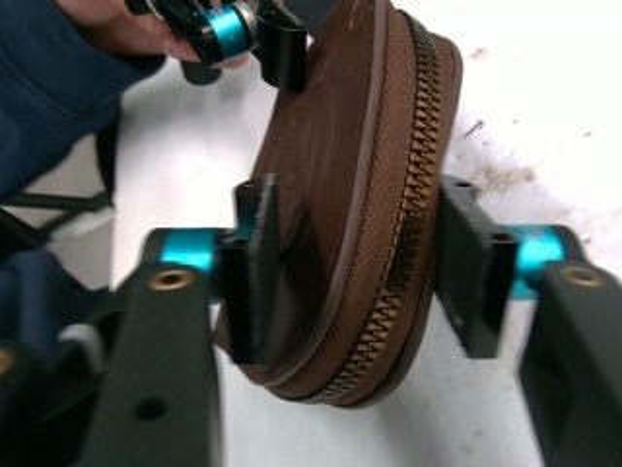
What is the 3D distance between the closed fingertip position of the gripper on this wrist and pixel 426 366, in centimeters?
4.3

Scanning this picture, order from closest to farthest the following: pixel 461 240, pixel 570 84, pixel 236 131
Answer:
1. pixel 461 240
2. pixel 570 84
3. pixel 236 131

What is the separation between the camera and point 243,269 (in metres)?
0.081

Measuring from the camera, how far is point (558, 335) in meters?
0.064

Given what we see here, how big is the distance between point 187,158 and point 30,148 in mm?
129

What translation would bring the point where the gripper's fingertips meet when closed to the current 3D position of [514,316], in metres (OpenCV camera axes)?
(0.047, 0.017, 0.006)

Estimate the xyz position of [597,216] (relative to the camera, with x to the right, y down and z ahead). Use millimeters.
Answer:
(89, -5, 129)

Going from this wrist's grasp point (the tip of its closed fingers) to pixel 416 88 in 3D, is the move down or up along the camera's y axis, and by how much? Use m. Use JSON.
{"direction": "up", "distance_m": 0.038}

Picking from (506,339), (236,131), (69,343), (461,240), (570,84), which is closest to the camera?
(69,343)

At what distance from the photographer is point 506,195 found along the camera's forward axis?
147 mm

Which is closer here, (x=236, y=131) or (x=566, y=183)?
(x=566, y=183)

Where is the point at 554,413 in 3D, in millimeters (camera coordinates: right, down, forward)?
(38, 28, 64)

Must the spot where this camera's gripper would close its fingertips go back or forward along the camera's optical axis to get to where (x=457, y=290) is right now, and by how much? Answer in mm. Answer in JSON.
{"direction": "back", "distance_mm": 26}

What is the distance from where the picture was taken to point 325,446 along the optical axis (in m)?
0.125

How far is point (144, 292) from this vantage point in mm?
68

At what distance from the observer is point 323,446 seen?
0.125 m

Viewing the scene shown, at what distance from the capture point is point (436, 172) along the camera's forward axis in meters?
0.092

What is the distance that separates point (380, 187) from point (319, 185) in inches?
0.71

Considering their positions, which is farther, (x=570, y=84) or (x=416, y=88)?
(x=570, y=84)

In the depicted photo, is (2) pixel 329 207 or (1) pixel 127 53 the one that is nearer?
(2) pixel 329 207

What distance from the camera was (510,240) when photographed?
0.245ft

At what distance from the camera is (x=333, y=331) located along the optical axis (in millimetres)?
93

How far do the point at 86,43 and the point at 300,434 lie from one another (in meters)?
0.240

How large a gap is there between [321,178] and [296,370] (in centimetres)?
4.5

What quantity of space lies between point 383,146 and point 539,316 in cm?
4.3

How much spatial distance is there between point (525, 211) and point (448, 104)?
65 millimetres

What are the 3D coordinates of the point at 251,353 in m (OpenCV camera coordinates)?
(-0.012, 0.024, 0.087)
